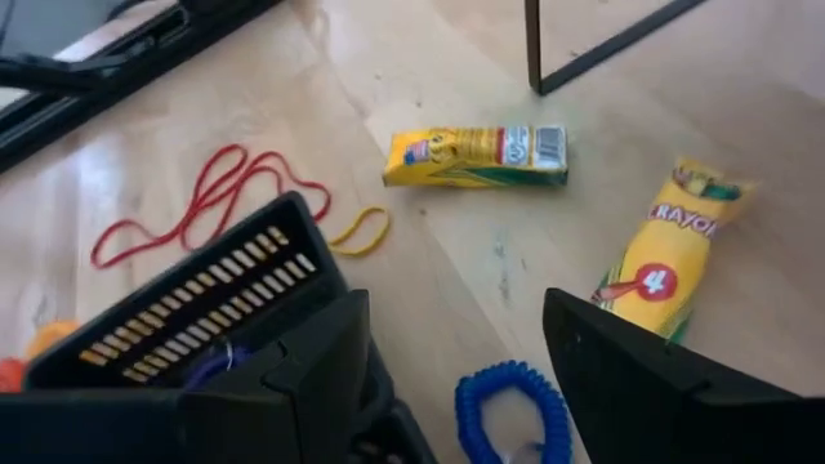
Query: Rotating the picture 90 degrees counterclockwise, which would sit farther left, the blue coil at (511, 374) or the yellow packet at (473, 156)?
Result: the yellow packet
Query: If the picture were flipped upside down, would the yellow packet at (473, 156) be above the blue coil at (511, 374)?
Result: no
